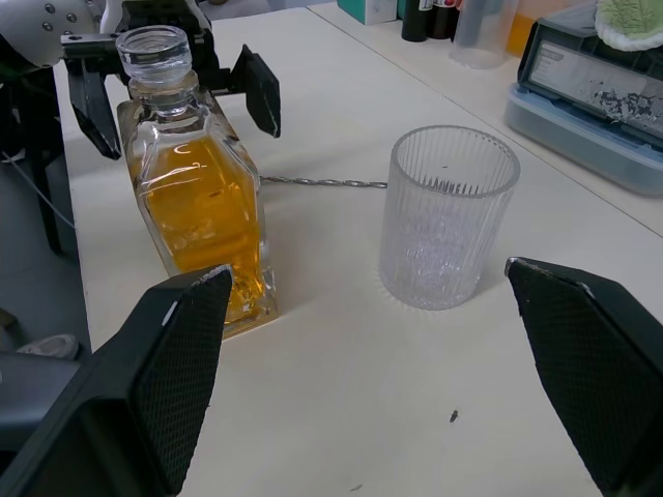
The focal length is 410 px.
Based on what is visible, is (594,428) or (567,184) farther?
(567,184)

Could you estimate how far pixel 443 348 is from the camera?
24.4 cm

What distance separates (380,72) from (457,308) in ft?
1.16

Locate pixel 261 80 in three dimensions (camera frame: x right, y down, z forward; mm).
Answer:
(-40, -93, 231)

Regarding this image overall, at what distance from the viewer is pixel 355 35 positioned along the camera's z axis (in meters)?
0.59

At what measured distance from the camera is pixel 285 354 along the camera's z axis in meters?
0.24

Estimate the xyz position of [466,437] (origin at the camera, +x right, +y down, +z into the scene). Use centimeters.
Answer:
(6.8, 9.9, 20.5)

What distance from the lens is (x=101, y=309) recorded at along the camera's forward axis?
25.7 cm

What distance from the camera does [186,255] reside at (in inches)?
7.76

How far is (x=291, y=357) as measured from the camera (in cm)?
23.8

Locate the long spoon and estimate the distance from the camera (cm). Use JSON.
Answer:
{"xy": [323, 182], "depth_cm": 35.0}

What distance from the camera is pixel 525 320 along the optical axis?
98 mm

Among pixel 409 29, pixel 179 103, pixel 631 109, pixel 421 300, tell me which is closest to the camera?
pixel 179 103

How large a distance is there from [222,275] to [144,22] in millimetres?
197

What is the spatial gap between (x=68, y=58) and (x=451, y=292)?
24.5cm

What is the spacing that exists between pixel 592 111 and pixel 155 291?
0.42m

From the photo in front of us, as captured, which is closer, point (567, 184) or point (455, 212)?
point (455, 212)

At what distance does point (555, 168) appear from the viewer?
14.77 inches
